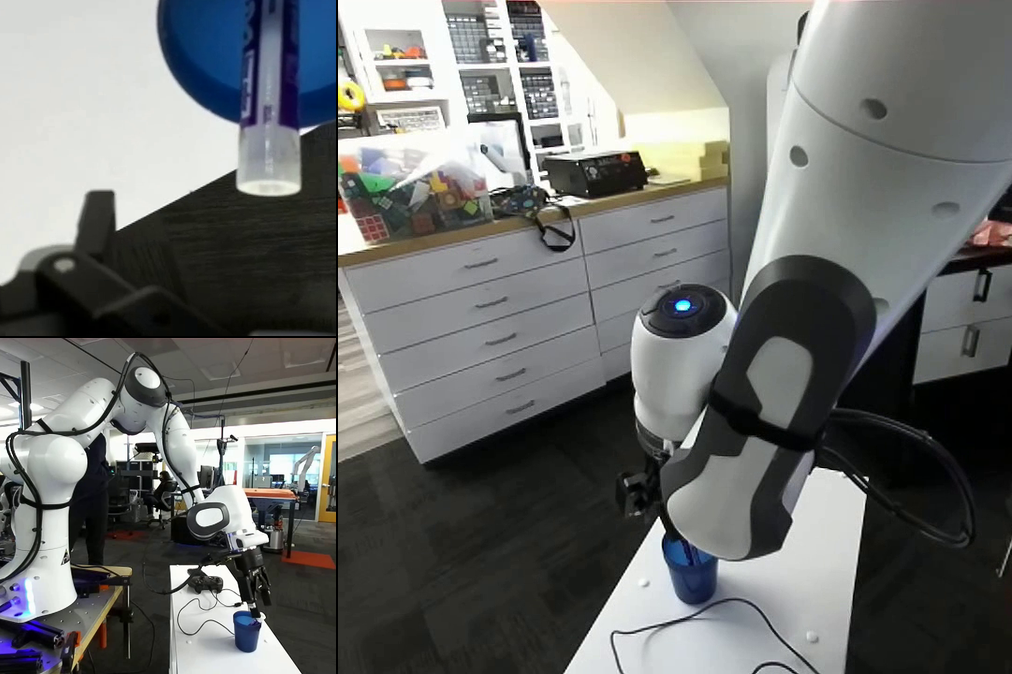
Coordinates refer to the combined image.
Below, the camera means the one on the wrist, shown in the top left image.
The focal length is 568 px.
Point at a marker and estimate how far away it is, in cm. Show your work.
Position in the image: (271, 50)
Edge pixels: (243, 53), (298, 53)
Size in the image = 298 − 243 = 55 px
Physical size ≈ 1.7 cm
Distance from the camera = focal length × physical size / size in the image = 568 × 1.7 / 55 = 17.6 cm
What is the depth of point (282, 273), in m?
1.421
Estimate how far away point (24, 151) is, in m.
0.323
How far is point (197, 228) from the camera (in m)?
1.326
